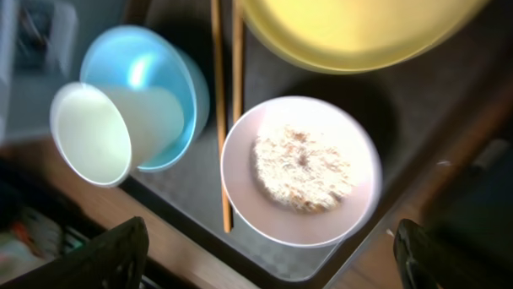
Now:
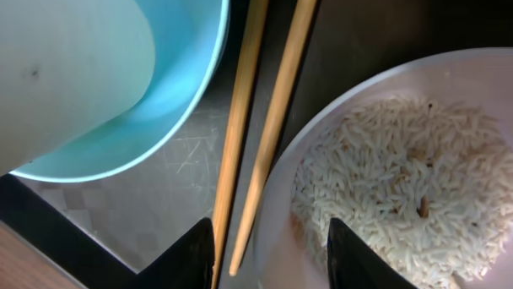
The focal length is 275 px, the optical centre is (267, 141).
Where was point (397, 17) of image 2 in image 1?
[280, 77]
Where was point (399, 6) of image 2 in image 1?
[279, 72]
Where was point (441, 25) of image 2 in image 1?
[300, 77]
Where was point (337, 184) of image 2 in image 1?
[267, 157]
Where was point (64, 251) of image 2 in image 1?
[159, 215]
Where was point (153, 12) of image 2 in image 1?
[179, 96]
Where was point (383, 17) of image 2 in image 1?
[274, 78]
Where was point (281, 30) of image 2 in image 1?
[232, 93]
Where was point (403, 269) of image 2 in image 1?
[311, 198]
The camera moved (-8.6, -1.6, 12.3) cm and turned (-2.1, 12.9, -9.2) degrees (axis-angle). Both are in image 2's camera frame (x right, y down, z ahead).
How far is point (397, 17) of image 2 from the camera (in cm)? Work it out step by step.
Same point in image 1: (280, 77)
Lens distortion: small
With the camera's turn undone = (280, 77) rotated by (2.1, -12.9, 9.2) degrees = (229, 63)
Parallax in x = 229 - 397 = -168 px
Pixels from centre = 229 - 267 = -38 px
Depth = (focal length * move right - pixels from centre * move ahead) / parallax = (275 * (-8.6) - (-38) * 12.3) / (-168) = (-2365 - (-467.4)) / (-168) = -1897.6 / (-168) = 11.3 cm
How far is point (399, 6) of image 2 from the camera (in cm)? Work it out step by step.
Same point in image 1: (279, 72)
Lens distortion: small
With the camera's turn undone = (279, 72) rotated by (2.1, -12.9, 9.2) degrees = (229, 58)
Parallax in x = 229 - 399 = -170 px
Pixels from centre = 229 - 267 = -38 px
Depth = (focal length * move right - pixels from centre * move ahead) / parallax = (275 * (-8.6) - (-38) * 12.3) / (-170) = (-2365 - (-467.4)) / (-170) = -1897.6 / (-170) = 11.2 cm
